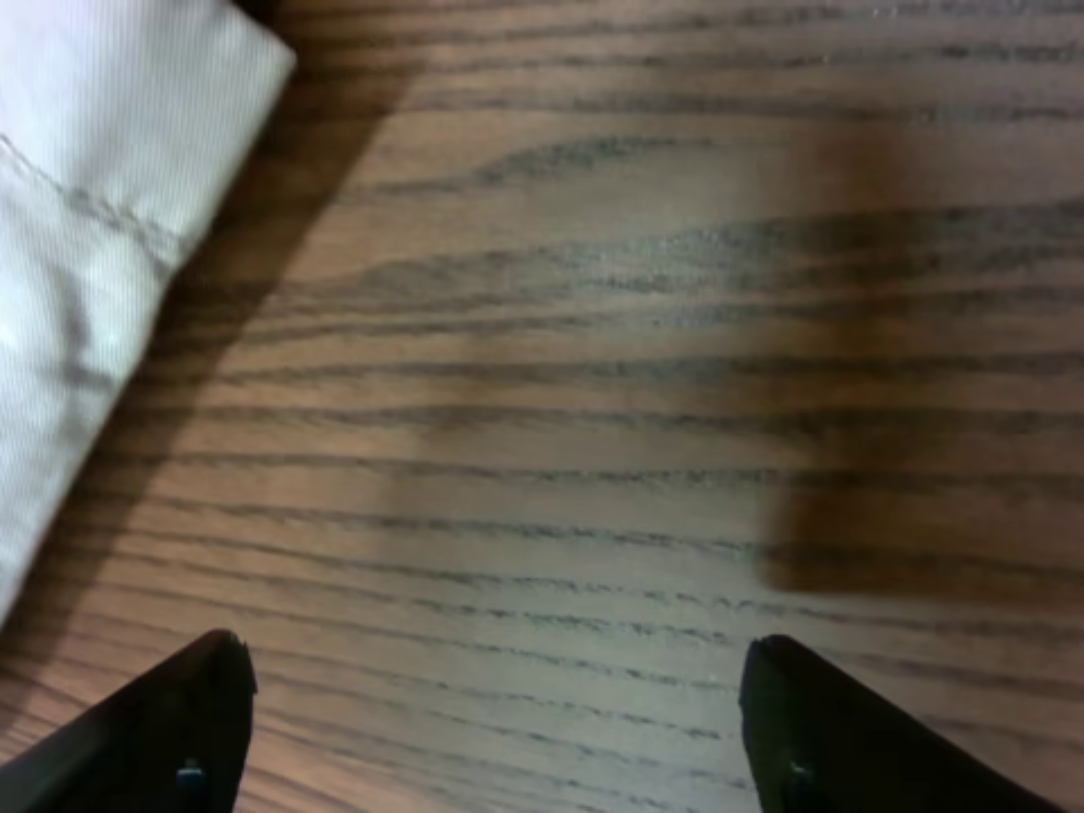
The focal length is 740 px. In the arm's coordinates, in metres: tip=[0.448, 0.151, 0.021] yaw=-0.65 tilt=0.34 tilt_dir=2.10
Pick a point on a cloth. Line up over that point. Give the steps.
Cloth: at (16, 136)
Going straight down, the gripper lands at: (551, 561)
Offset right in the picture ≈ -0.081 m
Offset up in the picture ≈ 0.067 m
Picture right, in the arm's axes = (cos(yaw), sin(yaw)) = (cos(-0.65), sin(-0.65)) = (0.796, -0.605)
Picture up, in the arm's axes = (-sin(yaw), cos(yaw)) = (0.605, 0.796)
Move = offset right × picture right + offset up × picture up = -0.081 × (0.796, -0.605) + 0.067 × (0.605, 0.796) = (-0.024, 0.102) m
Target = tip + move = (0.448, 0.151) + (-0.024, 0.102) = (0.424, 0.253) m
Length of the move = √((-0.024)² + 0.102²) = 0.105 m
Lined up already (within 0.02 m)? 0.105 ≥ 0.02, so no
